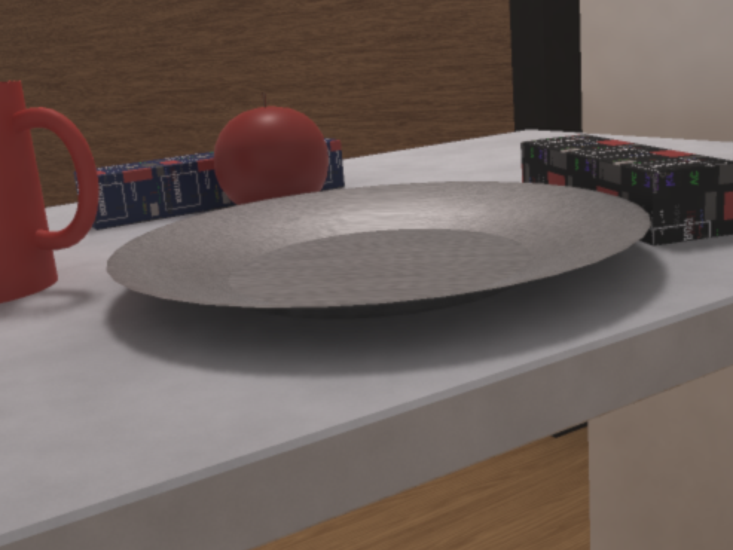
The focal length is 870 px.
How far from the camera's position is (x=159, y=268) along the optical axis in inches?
16.41

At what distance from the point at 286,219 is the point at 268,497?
283 millimetres

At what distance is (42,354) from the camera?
0.352 meters

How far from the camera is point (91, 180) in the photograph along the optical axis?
0.437 m

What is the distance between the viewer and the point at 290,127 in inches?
22.55

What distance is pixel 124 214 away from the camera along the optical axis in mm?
612

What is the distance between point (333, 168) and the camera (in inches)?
27.00

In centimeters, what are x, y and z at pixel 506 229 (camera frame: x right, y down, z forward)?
(7.5, -2.4, 47.1)

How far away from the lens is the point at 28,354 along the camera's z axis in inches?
13.90

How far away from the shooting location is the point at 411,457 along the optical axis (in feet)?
0.905

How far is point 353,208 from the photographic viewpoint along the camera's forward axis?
1.737ft

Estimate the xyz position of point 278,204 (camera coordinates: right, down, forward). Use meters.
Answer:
(-0.053, -0.043, 0.532)

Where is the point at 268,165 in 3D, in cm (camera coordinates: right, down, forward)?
(-6.3, -7.1, 56.5)

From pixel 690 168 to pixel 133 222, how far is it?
37.5cm

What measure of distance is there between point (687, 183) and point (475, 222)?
117 mm
